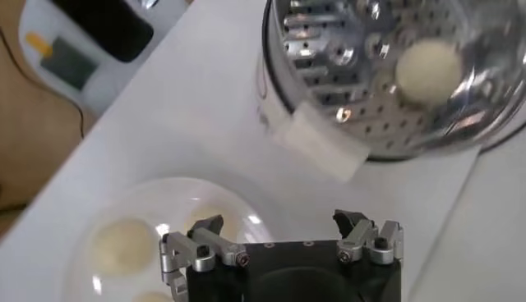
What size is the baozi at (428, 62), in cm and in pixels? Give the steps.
Actual span ≈ 8.1 cm
Endpoints: (428, 38), (428, 106)
Span in pixels = 106 - 38 = 68 px
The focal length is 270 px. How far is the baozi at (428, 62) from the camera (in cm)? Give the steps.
Depth = focal length * actual span / span in pixels = 270 * 8.1 / 68 = 32.2 cm
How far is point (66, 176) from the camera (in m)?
0.407
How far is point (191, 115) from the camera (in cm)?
45.0
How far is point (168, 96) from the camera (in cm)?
44.6
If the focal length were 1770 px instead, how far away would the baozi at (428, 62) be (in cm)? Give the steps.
Depth = focal length * actual span / span in pixels = 1770 * 8.1 / 68 = 210.8 cm
